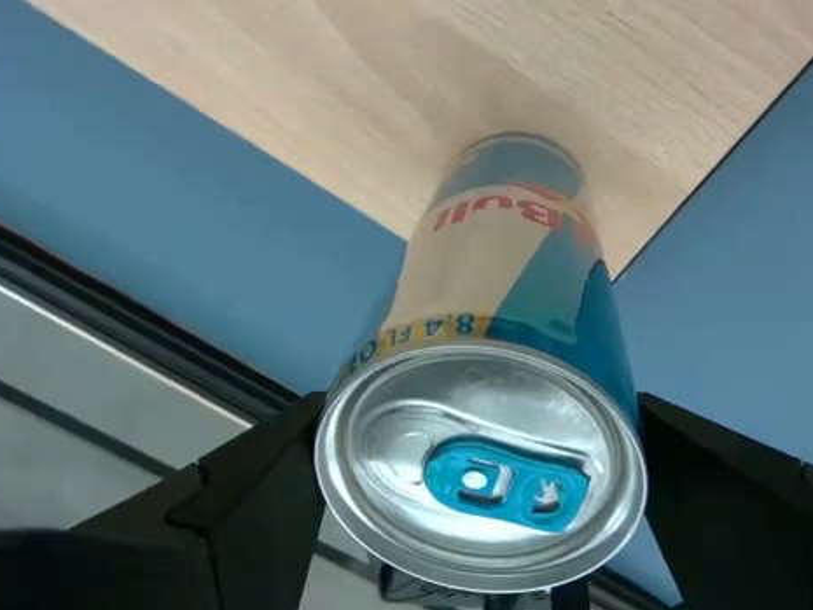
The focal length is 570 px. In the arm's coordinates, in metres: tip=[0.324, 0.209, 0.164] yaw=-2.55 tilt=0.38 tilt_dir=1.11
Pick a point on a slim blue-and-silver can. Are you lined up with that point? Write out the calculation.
Slim blue-and-silver can: at (511, 264)
Where the gripper would land: (480, 418)
Offset right in the picture: about 0.002 m
Offset up in the picture: about 0.028 m
Picture right, in the arm's axes = (cos(yaw), sin(yaw)) = (cos(-2.55), sin(-2.55)) = (-0.830, -0.558)
Picture up, in the arm's axes = (-sin(yaw), cos(yaw)) = (0.558, -0.830)
Move = offset right * picture right + offset up * picture up = 0.002 * (-0.830, -0.558) + 0.028 * (0.558, -0.830) = (0.014, -0.024) m
Goal = tip + move = (0.324, 0.209) + (0.014, -0.024) = (0.338, 0.185) m
Distance to move = sqrt(0.014^2 + (-0.024)^2) = 0.028 m
Lined up (within 0.02 m)? 0.028 >= 0.02, so no
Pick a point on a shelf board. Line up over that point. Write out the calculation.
Shelf board: at (563, 70)
Where the gripper would land: (480, 418)
Offset right in the picture: about -0.003 m
Offset up in the picture: about 0.050 m
Picture right, in the arm's axes = (cos(yaw), sin(yaw)) = (cos(-2.55), sin(-2.55)) = (-0.830, -0.558)
Picture up, in the arm's axes = (-sin(yaw), cos(yaw)) = (0.558, -0.830)
Move = offset right * picture right + offset up * picture up = -0.003 * (-0.830, -0.558) + 0.050 * (0.558, -0.830) = (0.030, -0.040) m
Goal = tip + move = (0.324, 0.209) + (0.030, -0.040) = (0.354, 0.169) m
Distance to move = sqrt(0.030^2 + (-0.040)^2) = 0.050 m
Lined up to begin with (within 0.02 m)? 0.050 >= 0.02, so no
